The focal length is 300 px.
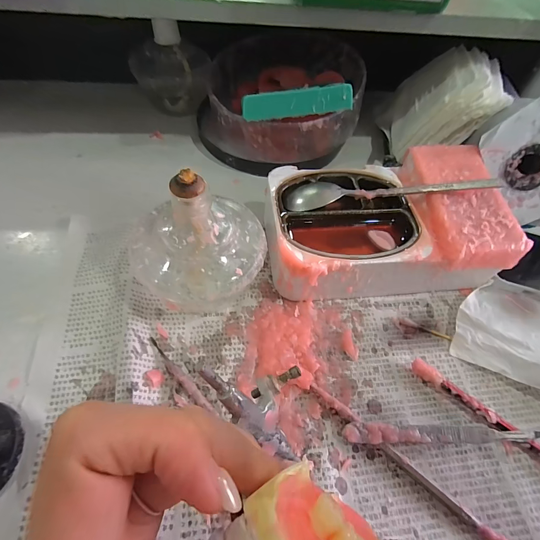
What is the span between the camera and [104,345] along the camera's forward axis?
218mm

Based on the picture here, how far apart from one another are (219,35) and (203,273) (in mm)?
338

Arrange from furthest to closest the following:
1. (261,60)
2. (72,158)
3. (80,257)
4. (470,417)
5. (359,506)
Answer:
1. (261,60)
2. (72,158)
3. (80,257)
4. (470,417)
5. (359,506)

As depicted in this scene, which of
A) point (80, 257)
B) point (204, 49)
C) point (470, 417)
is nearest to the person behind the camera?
point (470, 417)

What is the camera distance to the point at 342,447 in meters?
0.196

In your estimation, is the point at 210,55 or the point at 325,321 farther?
the point at 210,55

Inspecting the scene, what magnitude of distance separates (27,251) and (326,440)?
277mm

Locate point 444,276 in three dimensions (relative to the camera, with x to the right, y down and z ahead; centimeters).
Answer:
(13.9, 0.5, 24.1)

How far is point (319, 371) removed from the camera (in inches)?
8.67

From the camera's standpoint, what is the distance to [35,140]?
34.5cm

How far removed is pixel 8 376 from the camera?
204 mm

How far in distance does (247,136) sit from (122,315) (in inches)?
8.80

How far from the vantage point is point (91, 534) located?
2.63 inches

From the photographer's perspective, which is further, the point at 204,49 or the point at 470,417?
the point at 204,49

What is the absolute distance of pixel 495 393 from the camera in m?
0.224

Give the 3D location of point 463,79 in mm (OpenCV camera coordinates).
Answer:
(189, -186, 296)

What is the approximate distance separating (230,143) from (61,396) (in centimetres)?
29.9

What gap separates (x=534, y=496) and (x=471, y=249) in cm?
16.1

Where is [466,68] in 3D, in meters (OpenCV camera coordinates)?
(0.201, -0.206, 0.310)

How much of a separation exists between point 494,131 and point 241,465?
0.316 meters

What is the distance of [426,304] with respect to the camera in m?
0.261

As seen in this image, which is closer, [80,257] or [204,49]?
[80,257]

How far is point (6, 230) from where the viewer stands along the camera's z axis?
0.263 m
